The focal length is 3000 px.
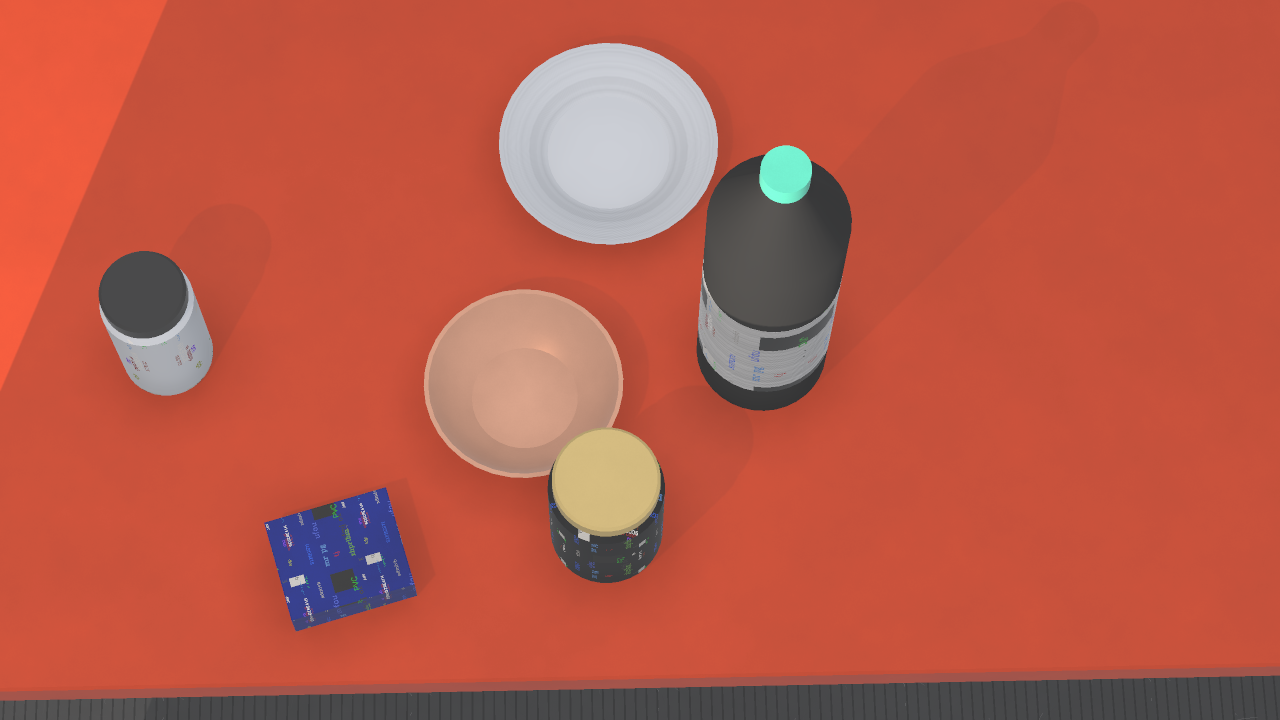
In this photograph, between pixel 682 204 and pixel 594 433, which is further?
pixel 682 204

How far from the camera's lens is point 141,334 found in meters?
1.91

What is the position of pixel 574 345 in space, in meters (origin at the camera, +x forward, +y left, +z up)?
(2.018, 0.044, 0.010)

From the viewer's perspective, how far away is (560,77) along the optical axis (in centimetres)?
208.2

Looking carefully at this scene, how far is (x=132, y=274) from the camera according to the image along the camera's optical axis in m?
1.91

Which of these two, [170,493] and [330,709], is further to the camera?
[330,709]

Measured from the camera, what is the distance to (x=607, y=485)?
6.152 feet

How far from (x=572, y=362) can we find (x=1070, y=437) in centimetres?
33.8

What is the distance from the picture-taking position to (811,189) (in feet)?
5.79

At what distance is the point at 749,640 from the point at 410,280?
0.34m

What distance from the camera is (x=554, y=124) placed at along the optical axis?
208.2cm

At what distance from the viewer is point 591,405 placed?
2.01m

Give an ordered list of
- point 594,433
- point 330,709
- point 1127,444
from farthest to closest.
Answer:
point 330,709, point 1127,444, point 594,433

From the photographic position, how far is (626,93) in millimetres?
2088

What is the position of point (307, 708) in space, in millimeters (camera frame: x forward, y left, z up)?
(2747, 305, -319)

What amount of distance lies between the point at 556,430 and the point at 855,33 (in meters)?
0.36

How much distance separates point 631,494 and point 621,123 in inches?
12.80
